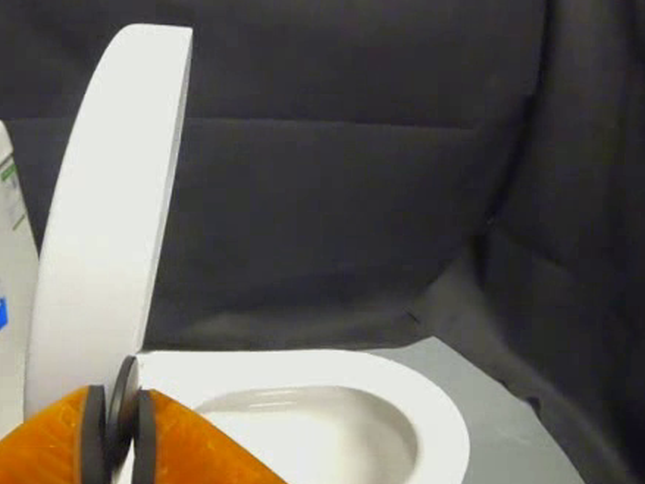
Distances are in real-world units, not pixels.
1. What is the Euclidean distance between pixel x=484, y=150 and pixel x=520, y=91?
approximately 160 millimeters
2. From the viewpoint of this shot, is pixel x=520, y=91 under 2000 millimeters away? Yes or no?
yes
3. Give me the range from the camera to pixel x=423, y=25.
approximately 745 millimeters
4. Are the camera and pixel x=224, y=261 less than 500 millimeters apart? Yes or no?
no
5. Work out how much farther pixel x=484, y=150 lies from the camera than pixel x=226, y=15 does.
approximately 272 millimeters
6. What depth does the camera see pixel x=526, y=164 at?
approximately 936 millimeters
